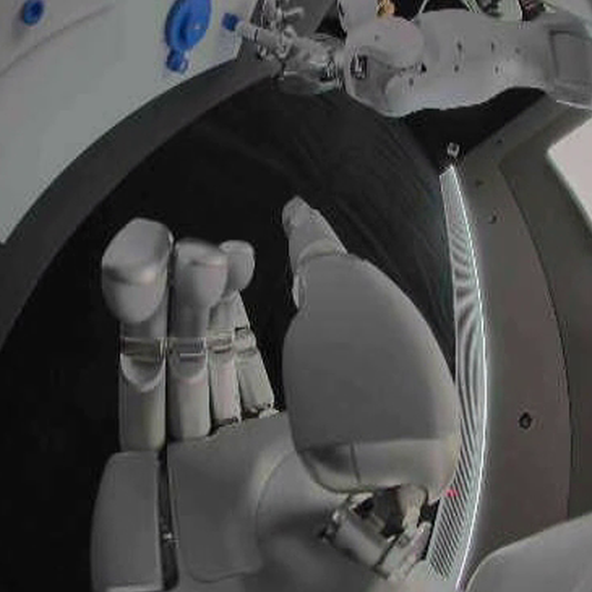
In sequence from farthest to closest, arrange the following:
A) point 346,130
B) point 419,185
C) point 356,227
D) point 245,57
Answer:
point 419,185
point 346,130
point 356,227
point 245,57

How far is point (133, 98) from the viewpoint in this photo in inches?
5.94

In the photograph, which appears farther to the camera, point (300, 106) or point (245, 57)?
point (300, 106)

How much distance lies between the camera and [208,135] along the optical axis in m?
0.667

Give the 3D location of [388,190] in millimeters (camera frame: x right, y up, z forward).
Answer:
(597, 532, 1269)

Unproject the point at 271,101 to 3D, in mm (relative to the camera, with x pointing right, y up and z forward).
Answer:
(-107, 772, 911)

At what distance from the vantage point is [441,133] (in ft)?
6.892

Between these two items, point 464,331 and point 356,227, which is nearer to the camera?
point 356,227

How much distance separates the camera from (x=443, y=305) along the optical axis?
4.236 feet

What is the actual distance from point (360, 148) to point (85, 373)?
1.528 m

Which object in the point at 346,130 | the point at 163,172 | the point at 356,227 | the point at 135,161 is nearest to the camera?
the point at 135,161

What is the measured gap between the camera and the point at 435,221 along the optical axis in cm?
163.8

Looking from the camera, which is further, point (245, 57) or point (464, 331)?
point (464, 331)

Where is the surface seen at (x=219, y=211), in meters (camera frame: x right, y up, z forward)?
(-0.233, 0.209, 0.625)

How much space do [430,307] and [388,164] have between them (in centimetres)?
85.2

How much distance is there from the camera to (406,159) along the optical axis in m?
1.683

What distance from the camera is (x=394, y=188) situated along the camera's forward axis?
1.333 meters

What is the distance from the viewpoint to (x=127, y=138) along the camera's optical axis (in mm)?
187

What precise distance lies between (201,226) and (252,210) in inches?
7.08

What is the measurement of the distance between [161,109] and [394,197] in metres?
1.394

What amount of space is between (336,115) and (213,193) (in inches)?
40.73

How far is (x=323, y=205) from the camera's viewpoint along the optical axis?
0.885 m

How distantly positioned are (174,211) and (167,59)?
442 mm
